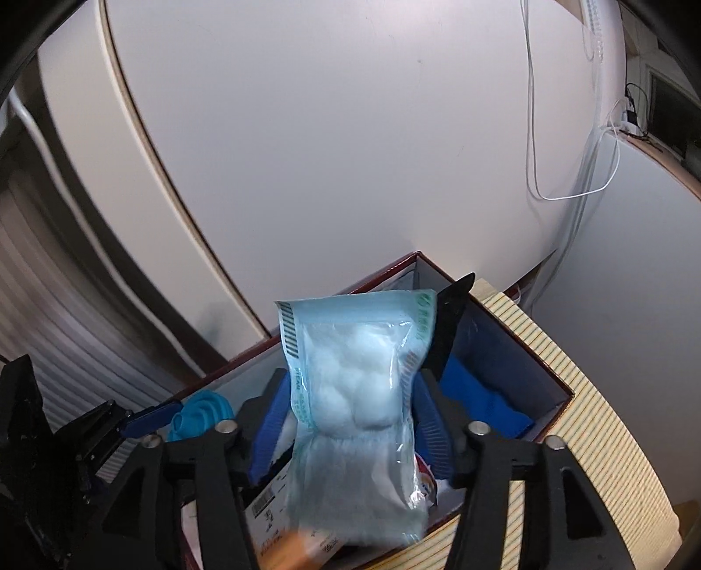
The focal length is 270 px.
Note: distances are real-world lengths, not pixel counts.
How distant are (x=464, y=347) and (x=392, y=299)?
0.561ft

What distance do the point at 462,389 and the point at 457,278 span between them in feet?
0.54

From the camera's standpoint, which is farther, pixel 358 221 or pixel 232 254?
pixel 358 221

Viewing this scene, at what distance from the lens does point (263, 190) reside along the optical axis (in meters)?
0.15

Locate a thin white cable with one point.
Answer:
(565,197)

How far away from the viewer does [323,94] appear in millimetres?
122

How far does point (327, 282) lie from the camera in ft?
0.75

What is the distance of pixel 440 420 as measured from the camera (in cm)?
8.2

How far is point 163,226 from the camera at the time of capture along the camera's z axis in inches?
4.76

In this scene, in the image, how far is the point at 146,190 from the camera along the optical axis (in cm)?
10.3

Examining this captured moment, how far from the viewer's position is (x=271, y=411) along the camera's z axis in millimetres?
89

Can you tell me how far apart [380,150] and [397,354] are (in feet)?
0.45

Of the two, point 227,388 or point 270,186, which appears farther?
point 227,388

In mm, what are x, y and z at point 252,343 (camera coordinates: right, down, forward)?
(-86, 35, 221)

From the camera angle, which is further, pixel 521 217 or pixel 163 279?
pixel 521 217

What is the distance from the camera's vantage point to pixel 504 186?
0.833ft

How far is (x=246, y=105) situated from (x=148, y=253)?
100mm

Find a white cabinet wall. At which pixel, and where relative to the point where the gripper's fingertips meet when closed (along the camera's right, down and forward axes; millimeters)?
[351, 154], offset (-2, -134, 29)

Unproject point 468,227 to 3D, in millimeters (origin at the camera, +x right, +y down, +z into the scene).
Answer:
(129, -83, 272)
